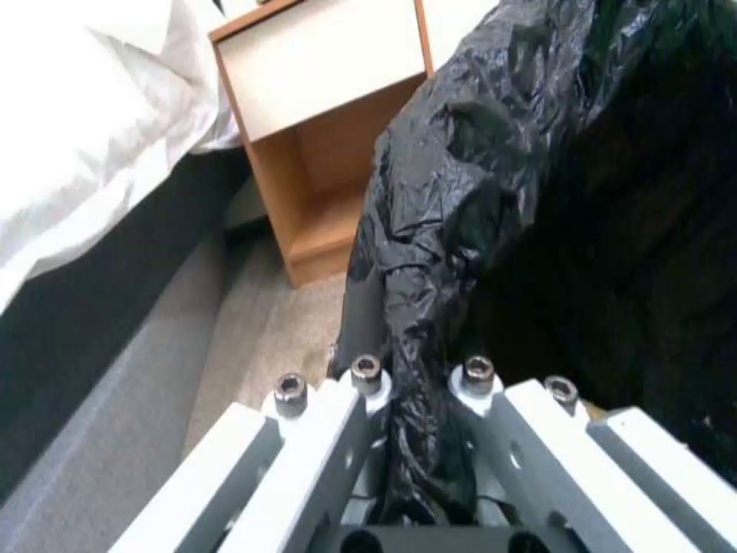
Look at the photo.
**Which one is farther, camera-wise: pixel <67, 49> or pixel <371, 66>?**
pixel <371, 66>

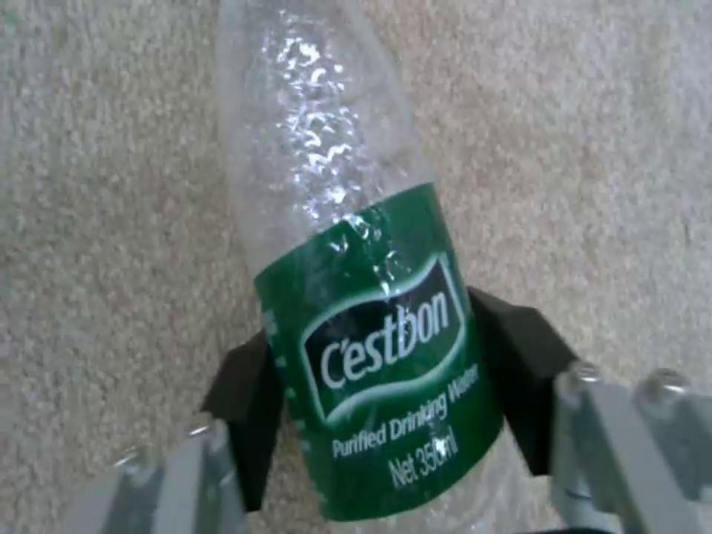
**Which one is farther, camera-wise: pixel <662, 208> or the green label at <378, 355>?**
pixel <662, 208>

